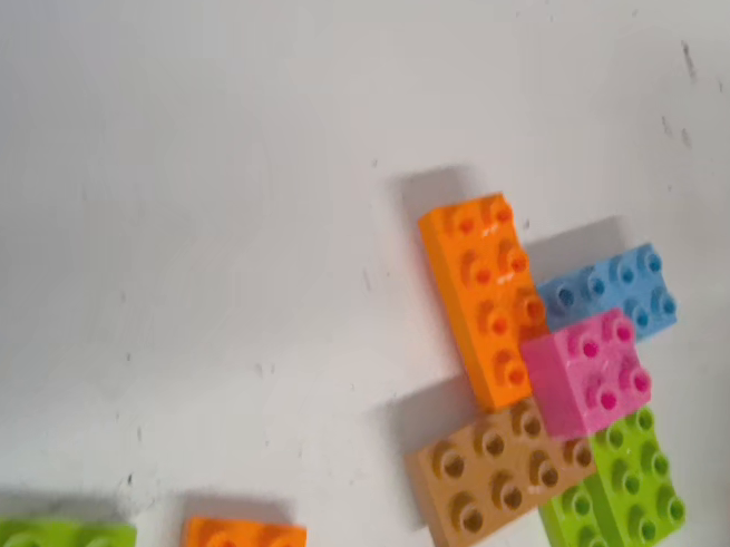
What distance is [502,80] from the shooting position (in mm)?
294

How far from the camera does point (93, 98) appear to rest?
220 millimetres

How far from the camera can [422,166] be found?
0.877 feet

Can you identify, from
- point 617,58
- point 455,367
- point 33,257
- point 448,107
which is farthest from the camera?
point 617,58

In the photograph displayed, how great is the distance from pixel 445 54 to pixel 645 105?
0.351ft

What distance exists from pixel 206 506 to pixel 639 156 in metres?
0.227

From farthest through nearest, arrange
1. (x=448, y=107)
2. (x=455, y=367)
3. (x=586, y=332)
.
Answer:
(x=448, y=107) → (x=455, y=367) → (x=586, y=332)

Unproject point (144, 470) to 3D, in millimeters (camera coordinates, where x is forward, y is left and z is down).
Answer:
(203, 57, 50)

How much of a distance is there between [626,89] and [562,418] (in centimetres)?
16.3

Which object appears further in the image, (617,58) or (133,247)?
(617,58)

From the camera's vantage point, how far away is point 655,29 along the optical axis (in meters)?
0.347

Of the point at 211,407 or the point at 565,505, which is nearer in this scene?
the point at 211,407

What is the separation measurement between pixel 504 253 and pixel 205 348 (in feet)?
0.323

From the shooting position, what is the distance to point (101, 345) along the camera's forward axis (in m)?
0.205

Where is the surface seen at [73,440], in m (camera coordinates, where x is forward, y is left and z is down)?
(0.197, 0.073, 0.041)

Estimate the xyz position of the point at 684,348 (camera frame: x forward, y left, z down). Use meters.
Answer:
(0.307, -0.138, 0.030)

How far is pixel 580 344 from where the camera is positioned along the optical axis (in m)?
0.225

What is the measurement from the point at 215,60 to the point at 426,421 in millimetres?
126

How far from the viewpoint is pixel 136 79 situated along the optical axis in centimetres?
22.7

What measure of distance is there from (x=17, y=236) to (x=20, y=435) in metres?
0.048

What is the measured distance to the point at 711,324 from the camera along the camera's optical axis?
318 millimetres

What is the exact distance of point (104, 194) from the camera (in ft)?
0.706
